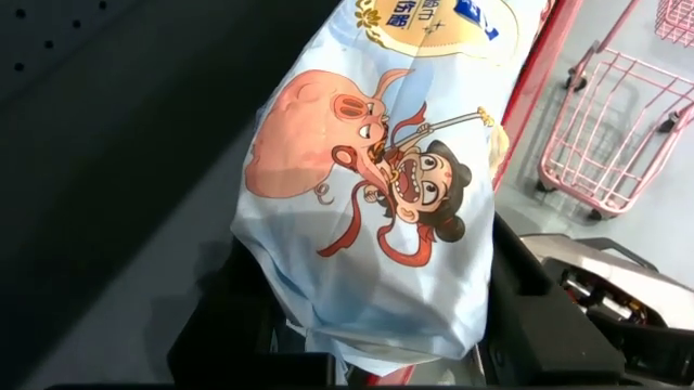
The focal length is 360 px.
Measured from the camera, the point at x=596, y=169 is 1.228 meters away.
The point at x=26, y=367 lies at roughly 0.187 meters from the camera.
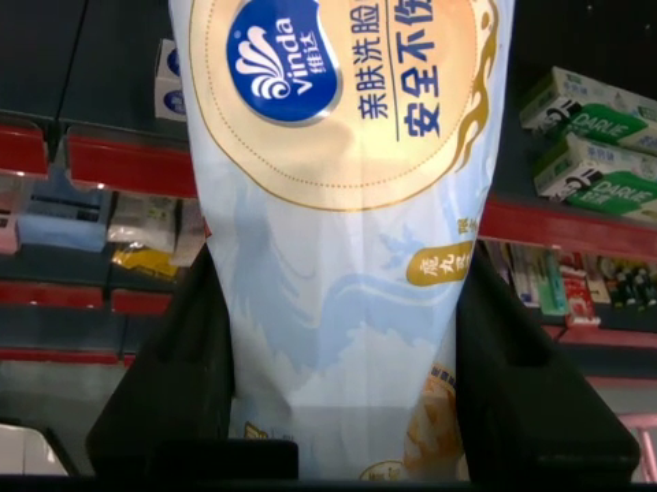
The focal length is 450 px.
Measured from the camera, the point at x=48, y=192 is 0.646 meters away.
The point at x=516, y=144 lies at roughly 0.458 meters from the camera.
